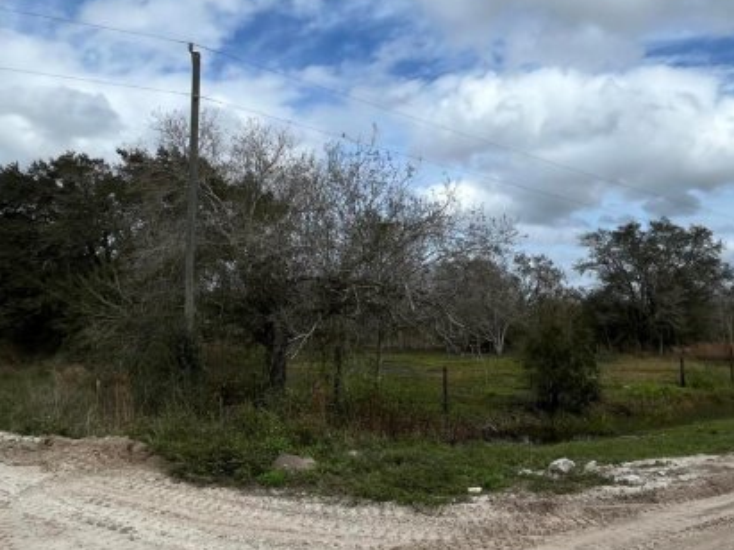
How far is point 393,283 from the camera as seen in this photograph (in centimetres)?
1611

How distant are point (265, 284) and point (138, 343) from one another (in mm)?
3574

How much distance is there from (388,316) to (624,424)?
9274 millimetres

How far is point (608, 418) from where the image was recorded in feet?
73.9

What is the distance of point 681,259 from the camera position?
66108 millimetres

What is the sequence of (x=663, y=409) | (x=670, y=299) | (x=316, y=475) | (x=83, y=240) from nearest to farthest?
(x=316, y=475) < (x=663, y=409) < (x=83, y=240) < (x=670, y=299)

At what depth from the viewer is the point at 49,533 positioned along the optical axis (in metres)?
7.61

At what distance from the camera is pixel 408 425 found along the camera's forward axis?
1689 cm

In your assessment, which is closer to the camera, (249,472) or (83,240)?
(249,472)

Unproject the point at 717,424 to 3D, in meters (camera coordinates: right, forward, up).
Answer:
(7.58, 17.33, -3.22)

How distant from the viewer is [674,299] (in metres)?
63.5

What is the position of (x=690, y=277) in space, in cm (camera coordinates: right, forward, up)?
(2663, 6563, -22)

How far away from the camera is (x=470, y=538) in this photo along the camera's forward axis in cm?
726

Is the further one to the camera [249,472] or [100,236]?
[100,236]

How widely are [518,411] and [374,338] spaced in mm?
6887

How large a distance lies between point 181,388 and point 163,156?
26.6 feet

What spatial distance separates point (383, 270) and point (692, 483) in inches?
307

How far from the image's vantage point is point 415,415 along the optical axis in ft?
59.2

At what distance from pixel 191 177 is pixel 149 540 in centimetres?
1052

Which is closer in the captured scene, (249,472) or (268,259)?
(249,472)

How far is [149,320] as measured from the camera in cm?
1816

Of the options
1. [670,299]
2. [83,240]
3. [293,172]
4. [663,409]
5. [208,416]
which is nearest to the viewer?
[208,416]

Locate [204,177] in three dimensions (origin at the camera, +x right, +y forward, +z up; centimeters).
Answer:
(-380, 1901, 229)
